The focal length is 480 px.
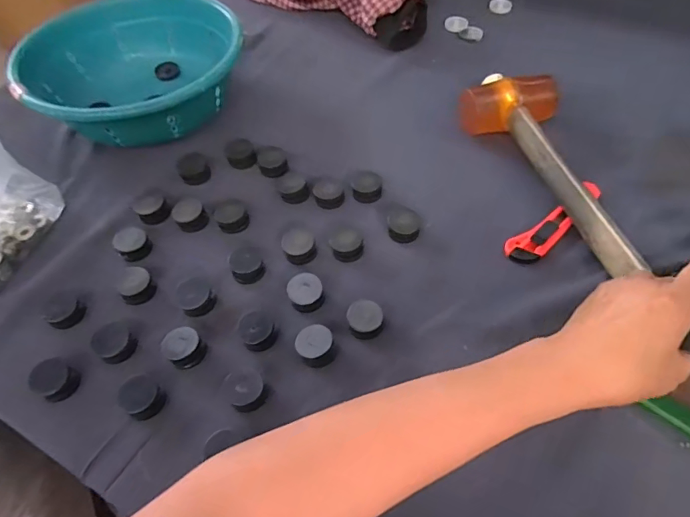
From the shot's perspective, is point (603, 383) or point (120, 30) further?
point (120, 30)

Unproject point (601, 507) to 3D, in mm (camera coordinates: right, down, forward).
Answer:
(192, 187, 335)

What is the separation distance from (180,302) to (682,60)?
2.307 feet

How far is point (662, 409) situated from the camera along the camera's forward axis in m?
0.369

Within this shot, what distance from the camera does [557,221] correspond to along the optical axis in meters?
0.489

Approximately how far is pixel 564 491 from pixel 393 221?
11.34 inches

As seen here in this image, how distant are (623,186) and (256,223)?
41.2 cm

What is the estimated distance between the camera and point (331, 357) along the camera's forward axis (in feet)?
1.381

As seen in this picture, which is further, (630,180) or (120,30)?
(120,30)

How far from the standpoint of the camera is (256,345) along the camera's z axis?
422 millimetres

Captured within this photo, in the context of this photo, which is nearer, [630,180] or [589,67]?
[630,180]

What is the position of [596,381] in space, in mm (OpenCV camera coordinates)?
(153, 76, 279)

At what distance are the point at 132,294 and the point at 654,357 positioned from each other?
429 mm

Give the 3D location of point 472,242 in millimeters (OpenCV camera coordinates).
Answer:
(132, -15, 490)

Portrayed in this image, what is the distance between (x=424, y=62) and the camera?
68.6 cm

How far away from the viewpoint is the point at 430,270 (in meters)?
0.476

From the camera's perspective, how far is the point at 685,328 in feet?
0.930

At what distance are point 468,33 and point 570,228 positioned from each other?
0.376 metres

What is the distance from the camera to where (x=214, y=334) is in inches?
17.41

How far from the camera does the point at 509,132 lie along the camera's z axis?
0.564 metres

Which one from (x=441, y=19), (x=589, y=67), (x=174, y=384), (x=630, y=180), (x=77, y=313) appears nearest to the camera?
(x=174, y=384)

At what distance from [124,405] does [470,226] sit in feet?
1.208

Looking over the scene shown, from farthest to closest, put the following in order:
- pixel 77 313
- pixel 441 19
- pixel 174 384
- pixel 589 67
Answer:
pixel 441 19, pixel 589 67, pixel 77 313, pixel 174 384
